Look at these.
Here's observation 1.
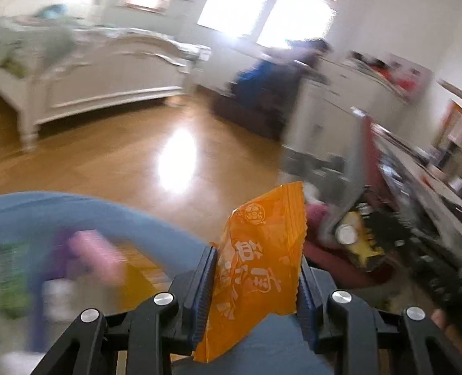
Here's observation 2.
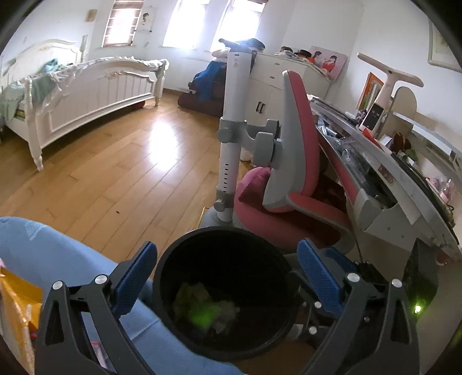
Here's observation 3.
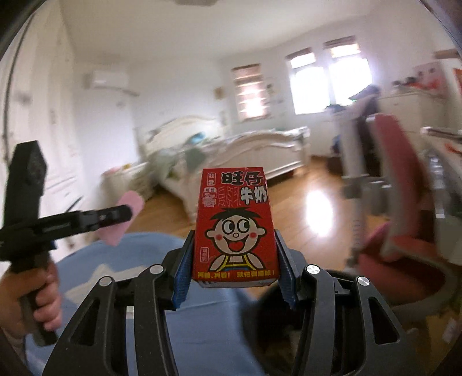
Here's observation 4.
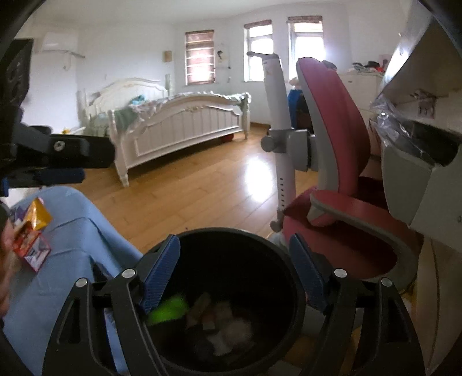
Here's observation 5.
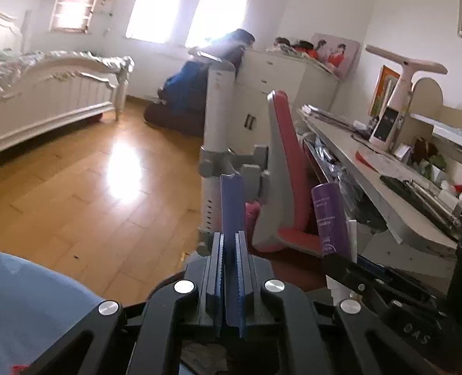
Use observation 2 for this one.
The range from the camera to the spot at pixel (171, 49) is 2.43 m.
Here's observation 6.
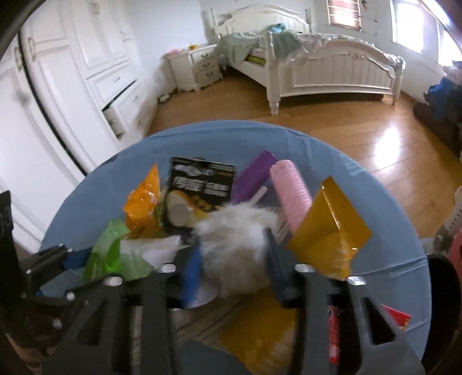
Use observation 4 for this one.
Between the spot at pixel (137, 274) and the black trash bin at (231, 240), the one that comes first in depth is the spot at pixel (137, 274).
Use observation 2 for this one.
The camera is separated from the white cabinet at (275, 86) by 1.80 m.
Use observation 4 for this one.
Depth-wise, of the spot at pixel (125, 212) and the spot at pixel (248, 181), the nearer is the spot at pixel (125, 212).
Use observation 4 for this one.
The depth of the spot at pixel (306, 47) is 2.15 m.
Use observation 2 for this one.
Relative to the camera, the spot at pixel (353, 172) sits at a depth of 0.29 m.
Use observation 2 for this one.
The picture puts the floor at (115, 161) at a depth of 1.12 m.
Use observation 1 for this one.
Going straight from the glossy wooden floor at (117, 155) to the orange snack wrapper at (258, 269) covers 1.55 m.
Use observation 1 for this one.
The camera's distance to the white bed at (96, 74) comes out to 1.36 m.
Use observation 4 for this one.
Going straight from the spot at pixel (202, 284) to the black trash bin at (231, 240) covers 0.17 m.
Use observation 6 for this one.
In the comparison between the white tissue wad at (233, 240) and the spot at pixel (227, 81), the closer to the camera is the white tissue wad at (233, 240).
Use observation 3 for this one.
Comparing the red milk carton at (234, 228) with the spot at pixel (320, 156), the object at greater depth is the spot at pixel (320, 156).
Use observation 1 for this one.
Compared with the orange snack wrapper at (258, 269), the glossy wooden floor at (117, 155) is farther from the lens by 1.35 m.
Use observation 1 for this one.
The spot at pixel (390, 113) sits 1.95 m from the camera.
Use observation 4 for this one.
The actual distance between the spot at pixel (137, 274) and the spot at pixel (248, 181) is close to 1.47 m.
